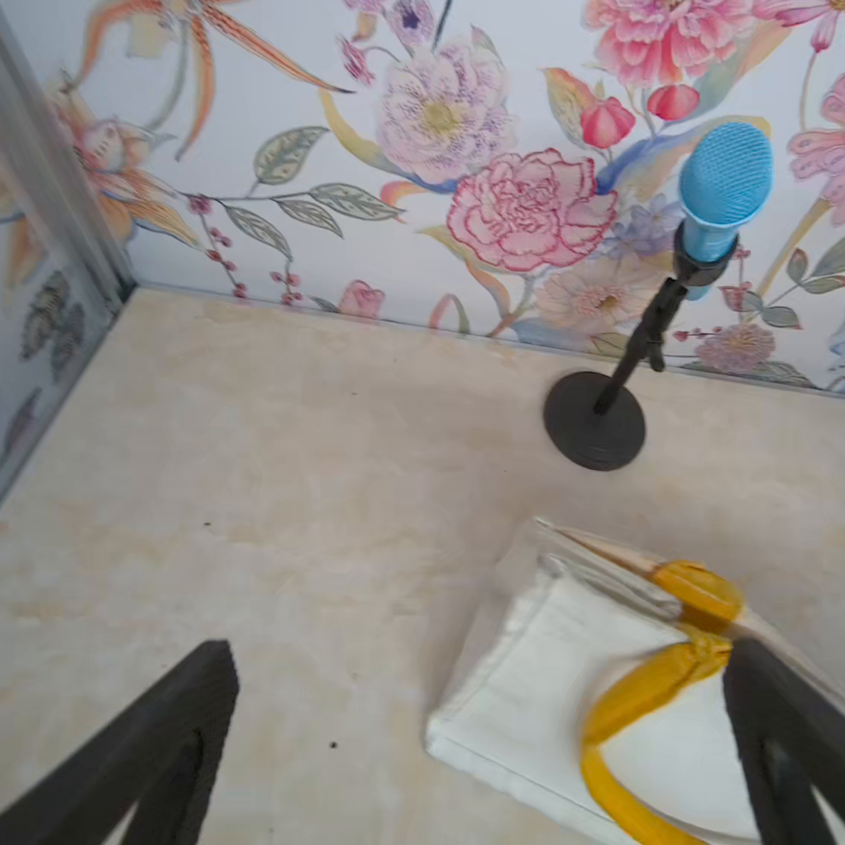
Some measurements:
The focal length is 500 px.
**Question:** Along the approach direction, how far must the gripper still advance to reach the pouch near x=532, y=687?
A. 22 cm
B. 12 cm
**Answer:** B

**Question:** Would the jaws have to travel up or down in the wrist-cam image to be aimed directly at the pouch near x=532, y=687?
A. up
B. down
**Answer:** B

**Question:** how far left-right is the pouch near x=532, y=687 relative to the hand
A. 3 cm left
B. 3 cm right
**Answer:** B

